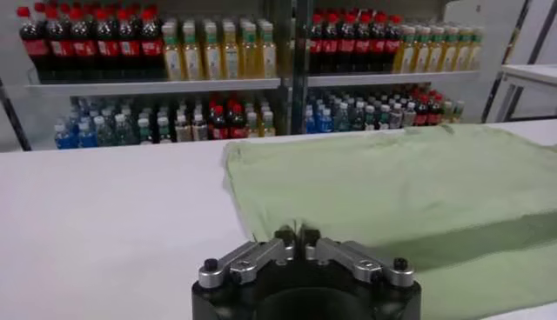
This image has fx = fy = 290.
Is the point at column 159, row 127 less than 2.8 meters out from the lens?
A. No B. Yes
B.
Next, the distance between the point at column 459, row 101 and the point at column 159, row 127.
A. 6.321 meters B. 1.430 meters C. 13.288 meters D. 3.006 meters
B.
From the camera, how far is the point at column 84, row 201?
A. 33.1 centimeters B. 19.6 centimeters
A.
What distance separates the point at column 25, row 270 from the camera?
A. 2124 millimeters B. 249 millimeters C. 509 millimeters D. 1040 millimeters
B.
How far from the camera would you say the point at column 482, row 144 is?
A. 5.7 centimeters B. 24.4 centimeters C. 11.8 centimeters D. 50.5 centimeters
D.
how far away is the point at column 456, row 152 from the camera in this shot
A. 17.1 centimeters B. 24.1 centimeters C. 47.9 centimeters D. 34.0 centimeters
C.
